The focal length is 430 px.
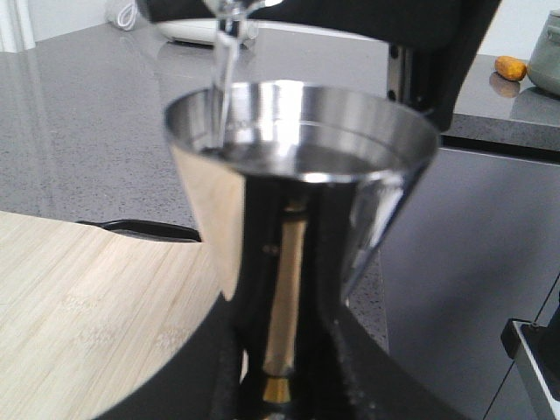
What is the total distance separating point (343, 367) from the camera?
0.238ft

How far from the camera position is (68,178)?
39.5 cm

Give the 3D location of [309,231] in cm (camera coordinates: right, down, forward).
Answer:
(0.4, 0.6, 6.3)

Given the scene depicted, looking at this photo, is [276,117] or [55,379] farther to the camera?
[55,379]

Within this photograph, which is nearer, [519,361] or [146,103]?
[519,361]

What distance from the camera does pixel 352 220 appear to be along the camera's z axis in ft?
0.213

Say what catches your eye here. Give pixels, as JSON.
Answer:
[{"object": "thin clear stream", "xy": [226, 62]}]

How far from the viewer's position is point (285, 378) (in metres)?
0.085

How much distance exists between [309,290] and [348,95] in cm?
5.1

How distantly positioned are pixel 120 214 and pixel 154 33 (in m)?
0.763

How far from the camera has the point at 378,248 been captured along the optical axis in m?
0.080

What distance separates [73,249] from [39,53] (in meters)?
0.613

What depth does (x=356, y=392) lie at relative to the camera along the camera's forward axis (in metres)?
0.066

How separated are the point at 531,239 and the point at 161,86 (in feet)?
2.194

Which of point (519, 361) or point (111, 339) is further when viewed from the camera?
point (519, 361)

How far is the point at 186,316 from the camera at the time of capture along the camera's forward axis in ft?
0.784

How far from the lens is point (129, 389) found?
199mm

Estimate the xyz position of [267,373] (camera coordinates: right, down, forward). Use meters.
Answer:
(-0.002, 0.033, 0.079)
